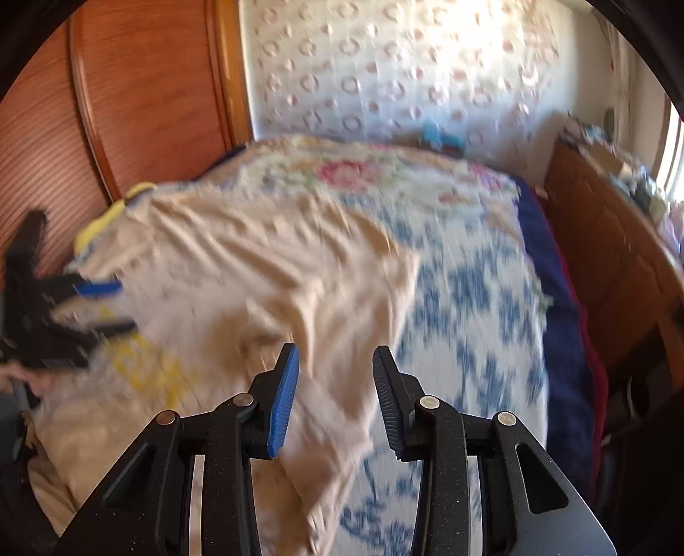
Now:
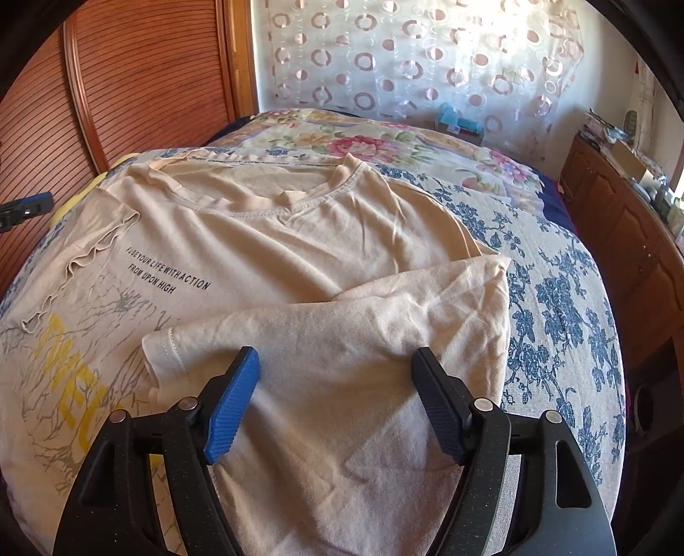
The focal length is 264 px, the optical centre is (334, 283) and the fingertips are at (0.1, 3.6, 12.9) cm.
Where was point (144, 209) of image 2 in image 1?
[172, 233]
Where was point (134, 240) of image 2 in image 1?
[167, 255]
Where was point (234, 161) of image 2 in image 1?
[237, 199]
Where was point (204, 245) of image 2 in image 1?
[221, 257]
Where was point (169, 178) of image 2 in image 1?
[188, 210]
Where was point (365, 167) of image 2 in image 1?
[328, 202]
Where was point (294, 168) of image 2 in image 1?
[280, 205]
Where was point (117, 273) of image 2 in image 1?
[158, 279]
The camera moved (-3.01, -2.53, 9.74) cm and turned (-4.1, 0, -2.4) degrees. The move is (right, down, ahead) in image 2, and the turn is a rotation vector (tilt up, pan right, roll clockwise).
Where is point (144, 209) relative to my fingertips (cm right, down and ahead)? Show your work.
Same point in image 1: (172, 233)
Lens distortion: too large to triangulate
Estimated depth ~ 20.0 cm
Right of the camera ~ -18.4 cm
Down from the camera ~ -7.1 cm
Offset = (right, down, depth) - fingertips = (-18.4, -7.1, 20.0) - (0.1, 3.6, 12.9) = (-18.5, -10.7, 7.1) cm
Between the fingers? no
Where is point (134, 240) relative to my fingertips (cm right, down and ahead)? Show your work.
Same point in image 1: (167, 255)
Lens distortion: too large to triangulate
Estimated depth ~ 18.0 cm
Right of the camera ~ -17.6 cm
Down from the camera ~ -3.8 cm
Offset = (right, down, depth) - fingertips = (-17.6, -3.8, 18.0) - (0.1, 3.6, 12.9) = (-17.7, -7.4, 5.1) cm
Between the fingers? no
